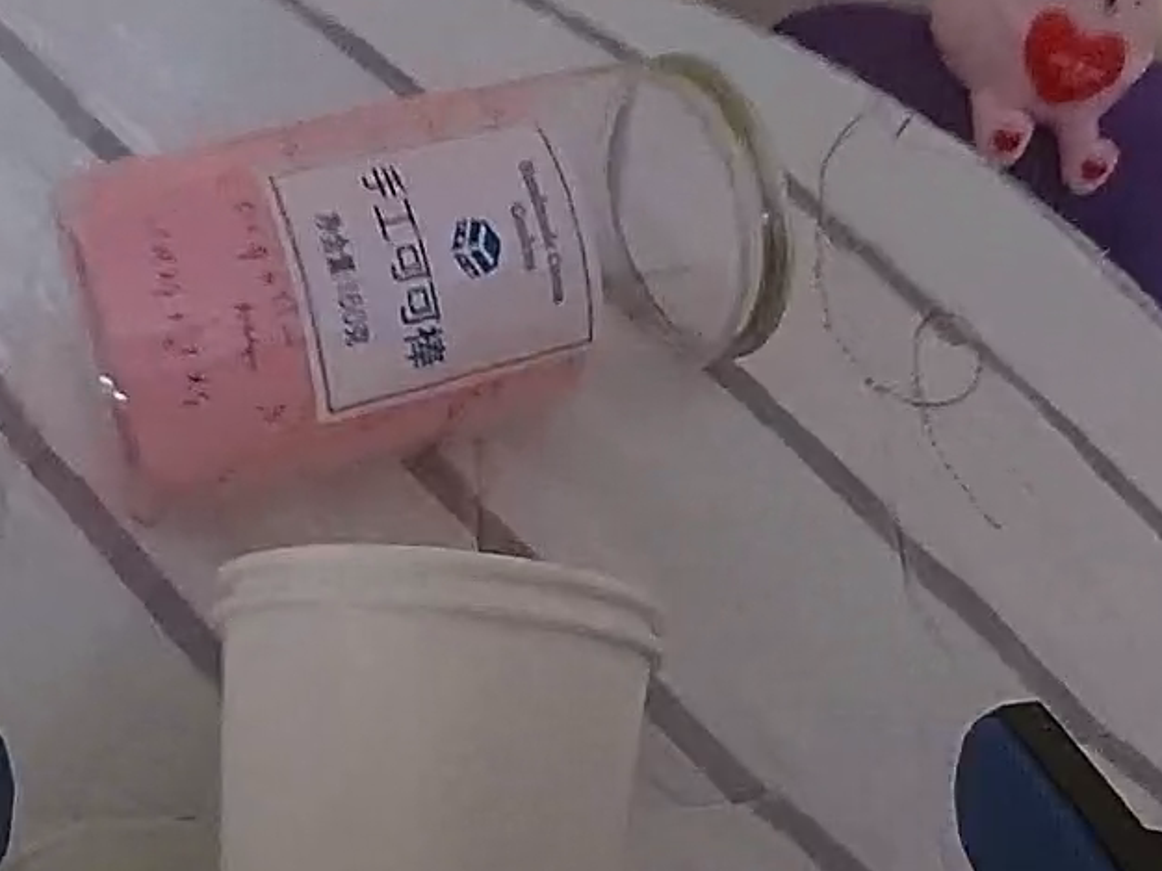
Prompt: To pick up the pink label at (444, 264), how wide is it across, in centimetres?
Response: about 5.0 centimetres

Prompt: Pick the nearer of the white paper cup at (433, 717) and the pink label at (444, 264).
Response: the white paper cup

